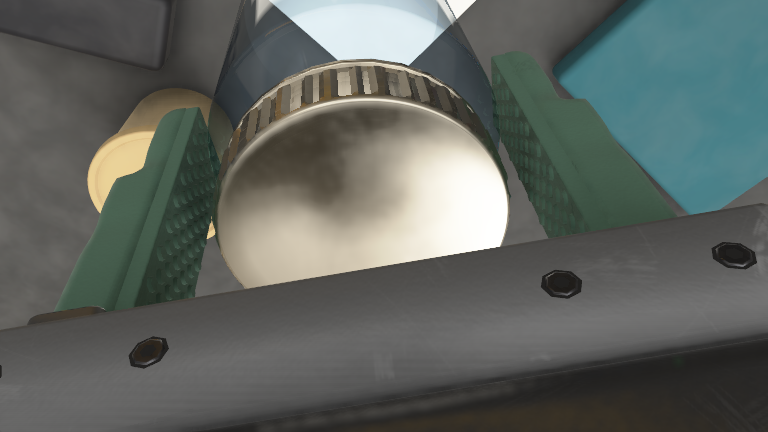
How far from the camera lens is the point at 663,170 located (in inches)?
21.88

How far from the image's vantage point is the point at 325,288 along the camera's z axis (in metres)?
0.077

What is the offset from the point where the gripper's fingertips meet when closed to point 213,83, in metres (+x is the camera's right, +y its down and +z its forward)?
(-0.130, -0.081, 0.330)

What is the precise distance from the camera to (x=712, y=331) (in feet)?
0.210

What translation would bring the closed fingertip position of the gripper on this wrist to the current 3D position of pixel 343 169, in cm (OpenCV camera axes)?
(0.1, 1.8, -4.0)

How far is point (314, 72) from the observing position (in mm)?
125

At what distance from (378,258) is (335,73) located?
0.042 metres

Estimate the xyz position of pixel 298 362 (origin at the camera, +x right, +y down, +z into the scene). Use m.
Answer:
(-0.010, 0.017, 0.069)

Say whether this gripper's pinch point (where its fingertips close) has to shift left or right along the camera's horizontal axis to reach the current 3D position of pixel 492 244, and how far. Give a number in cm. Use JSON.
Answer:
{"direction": "right", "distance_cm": 3.3}

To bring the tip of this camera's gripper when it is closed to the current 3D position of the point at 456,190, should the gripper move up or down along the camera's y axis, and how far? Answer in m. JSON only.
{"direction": "down", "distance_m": 0.022}

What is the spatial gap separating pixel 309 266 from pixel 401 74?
0.154 ft

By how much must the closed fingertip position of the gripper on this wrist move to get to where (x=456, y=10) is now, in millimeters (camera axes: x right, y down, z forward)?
(65, -133, 309)

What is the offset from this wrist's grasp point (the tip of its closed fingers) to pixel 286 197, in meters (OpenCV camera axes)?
(-0.011, 0.023, -0.037)

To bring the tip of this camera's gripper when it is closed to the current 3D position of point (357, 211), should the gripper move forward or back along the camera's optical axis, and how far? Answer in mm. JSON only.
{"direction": "back", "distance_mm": 34}

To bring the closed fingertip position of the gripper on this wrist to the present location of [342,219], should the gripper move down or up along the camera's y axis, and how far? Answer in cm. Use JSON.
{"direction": "down", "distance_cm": 2.8}

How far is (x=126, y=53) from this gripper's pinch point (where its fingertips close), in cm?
33.7

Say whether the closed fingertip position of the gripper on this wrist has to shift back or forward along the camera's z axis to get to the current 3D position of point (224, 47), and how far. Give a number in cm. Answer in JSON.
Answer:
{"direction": "forward", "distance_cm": 31.2}

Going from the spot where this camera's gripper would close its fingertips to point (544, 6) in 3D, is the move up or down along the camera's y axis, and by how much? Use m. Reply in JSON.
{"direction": "up", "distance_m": 0.139}

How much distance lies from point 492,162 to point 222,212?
0.186 feet

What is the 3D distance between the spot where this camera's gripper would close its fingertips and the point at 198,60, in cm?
35.9
